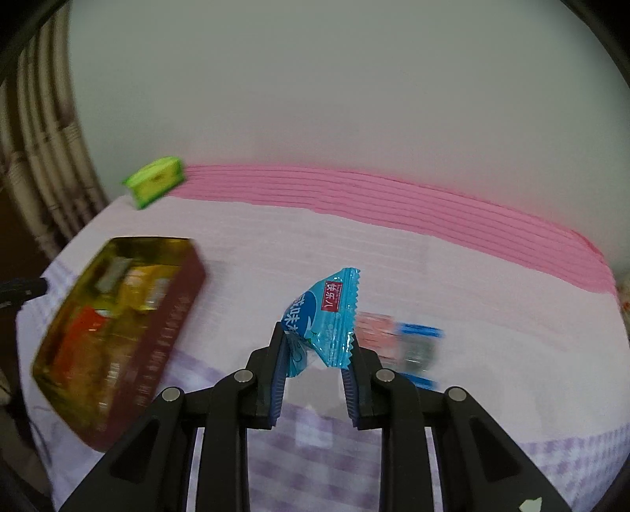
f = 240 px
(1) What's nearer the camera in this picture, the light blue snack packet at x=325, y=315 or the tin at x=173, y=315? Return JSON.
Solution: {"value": "light blue snack packet"}
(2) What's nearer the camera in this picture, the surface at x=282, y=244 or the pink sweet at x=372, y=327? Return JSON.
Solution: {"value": "pink sweet at x=372, y=327"}
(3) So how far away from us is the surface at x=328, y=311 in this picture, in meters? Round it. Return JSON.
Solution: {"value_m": 0.10}
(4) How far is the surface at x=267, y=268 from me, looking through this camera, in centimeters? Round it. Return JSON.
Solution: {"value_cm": 27}
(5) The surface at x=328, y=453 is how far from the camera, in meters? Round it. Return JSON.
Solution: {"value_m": 0.14}
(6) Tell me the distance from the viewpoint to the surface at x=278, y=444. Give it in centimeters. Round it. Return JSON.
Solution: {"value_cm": 14}
